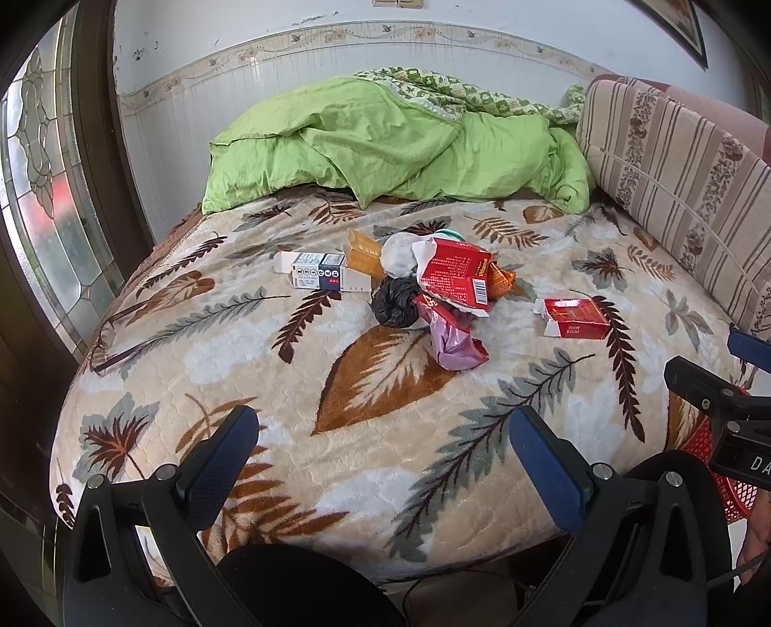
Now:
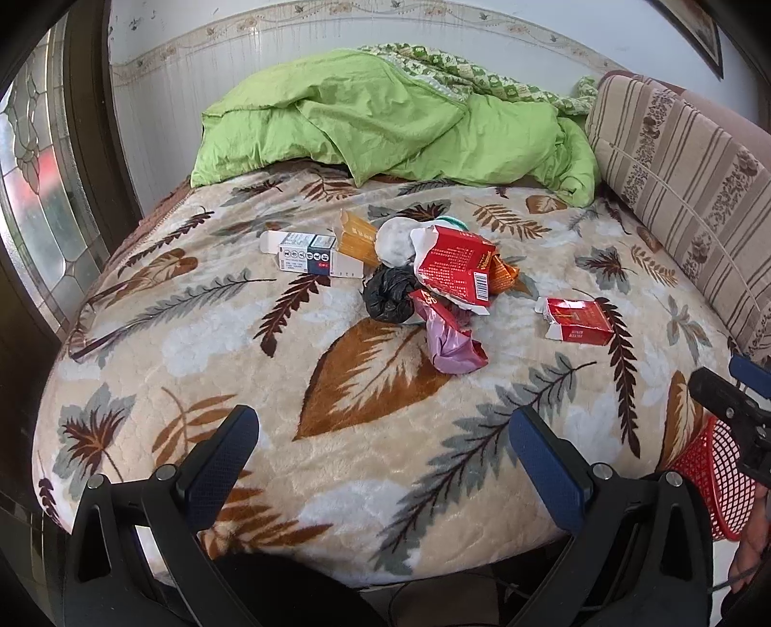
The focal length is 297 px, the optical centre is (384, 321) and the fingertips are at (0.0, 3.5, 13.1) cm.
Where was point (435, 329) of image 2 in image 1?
[437, 329]
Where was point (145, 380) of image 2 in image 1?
[168, 388]
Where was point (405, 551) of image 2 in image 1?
[419, 536]
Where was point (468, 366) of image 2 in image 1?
[470, 361]
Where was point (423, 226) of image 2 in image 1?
[423, 239]
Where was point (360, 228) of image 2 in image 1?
[366, 245]
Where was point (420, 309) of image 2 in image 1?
[423, 313]
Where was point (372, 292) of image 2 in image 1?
[379, 301]
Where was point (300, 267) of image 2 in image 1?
[313, 284]
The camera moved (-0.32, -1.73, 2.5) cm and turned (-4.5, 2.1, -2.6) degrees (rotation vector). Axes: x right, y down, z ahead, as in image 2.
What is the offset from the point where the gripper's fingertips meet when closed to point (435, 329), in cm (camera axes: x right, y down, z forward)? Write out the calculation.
Match in image 1: (437, 329)
Lens distortion: small
Corrected for the turn = (437, 329) rotated by (4.5, -2.1, 2.6) degrees = (426, 308)
Parallax in y = 308 - 329 = -21 px
Pixels from centre = 308 - 321 = -13 px
Depth = (focal length · move down - pixels from centre · move ahead) / parallax = (297 · (-1.73) - (-13) · 2.5) / (-21) = (-513.81 - (-32.5)) / (-21) = -481.31 / (-21) = 22.9 cm
Right of the camera = (x - centre x) · depth / focal length = (435 - 384) · 22.9 / 297 = 3.9 cm
Down from the camera = (y - centre y) · depth / focal length = (329 - 321) · 22.9 / 297 = 0.6 cm
From the fingertips = (right, down, depth) - fingertips = (3.9, 0.6, 22.9) - (0.0, 3.5, 13.1) = (3.9, -2.9, 9.8) cm
Is that point where the fingertips would close? no
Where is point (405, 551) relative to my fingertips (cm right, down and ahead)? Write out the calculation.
Match in image 1: (419, 536)
Lens distortion: too large to triangulate
Depth by eye ≈ 16.3 cm
Right of the camera ≈ 1.5 cm
Down from the camera ≈ 16.2 cm
From the fingertips = (right, down, depth) - fingertips = (1.5, 16.2, 16.3) - (0.0, 3.5, 13.1) = (1.5, 12.7, 3.2) cm
Is that point where the fingertips would close? no
